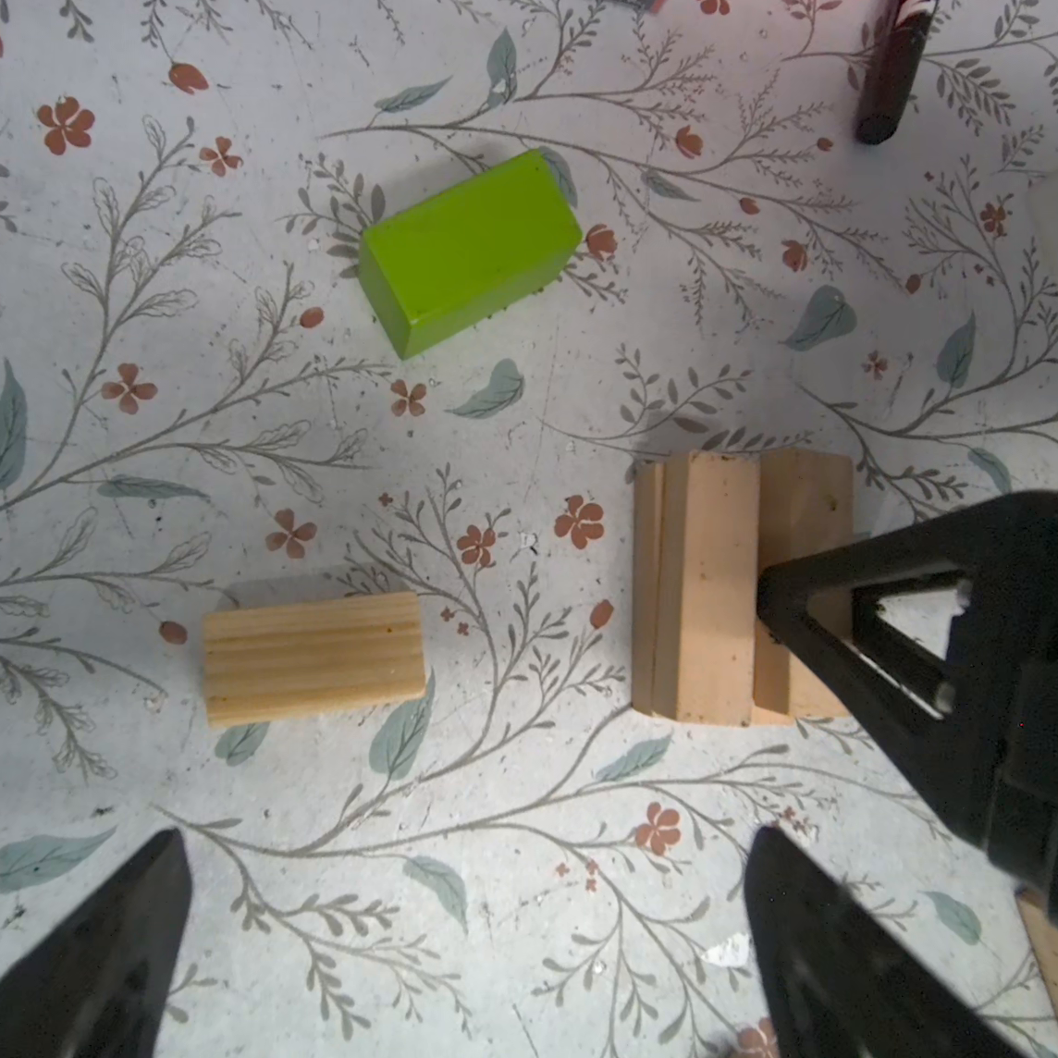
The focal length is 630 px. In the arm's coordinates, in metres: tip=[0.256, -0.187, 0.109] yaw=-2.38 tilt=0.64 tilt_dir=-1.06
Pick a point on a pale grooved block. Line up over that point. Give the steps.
Pale grooved block: pixel (315, 659)
Going straight down, the gripper lands at: (400, 739)
Offset right in the image: about -0.026 m
Offset up in the image: about 0.023 m
Image right, in the arm's axes = (cos(yaw), sin(yaw)) = (cos(-2.38), sin(-2.38)) = (-0.724, -0.690)
Image up, in the arm's axes = (-sin(yaw), cos(yaw)) = (0.690, -0.724)
Move = offset right * image right + offset up * image up = -0.026 * (-0.724, -0.690) + 0.023 * (0.690, -0.724) = (0.035, 0.001) m
Target = tip + move = (0.256, -0.187) + (0.035, 0.001) = (0.291, -0.186) m
Distance to move = sqrt(0.035^2 + 0.001^2) = 0.035 m
Lined up before the move (within 0.02 m)? 0.035 >= 0.02, so no
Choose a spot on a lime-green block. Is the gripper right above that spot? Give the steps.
Lime-green block: pixel (469, 248)
Going straight down, the gripper lands at: (400, 739)
Offset right in the image: about 0.015 m
Offset up in the image: about 0.133 m
Image right, in the arm's axes = (cos(yaw), sin(yaw)) = (cos(-2.38), sin(-2.38)) = (-0.724, -0.690)
Image up, in the arm's axes = (-sin(yaw), cos(yaw)) = (0.690, -0.724)
Move = offset right * image right + offset up * image up = 0.015 * (-0.724, -0.690) + 0.133 * (0.690, -0.724) = (0.081, -0.107) m
Target = tip + move = (0.256, -0.187) + (0.081, -0.107) = (0.337, -0.294) m
Distance to move = sqrt(0.081^2 + (-0.107)^2) = 0.134 m
Lined up (within 0.02 m)? 0.134 >= 0.02, so no
